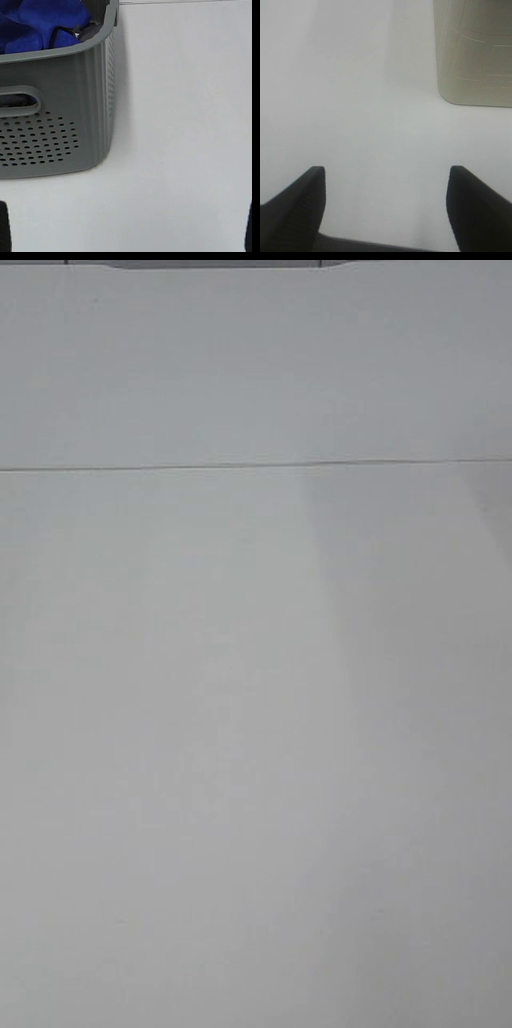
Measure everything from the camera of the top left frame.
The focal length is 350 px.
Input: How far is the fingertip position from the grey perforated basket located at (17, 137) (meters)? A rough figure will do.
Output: about 0.26 meters
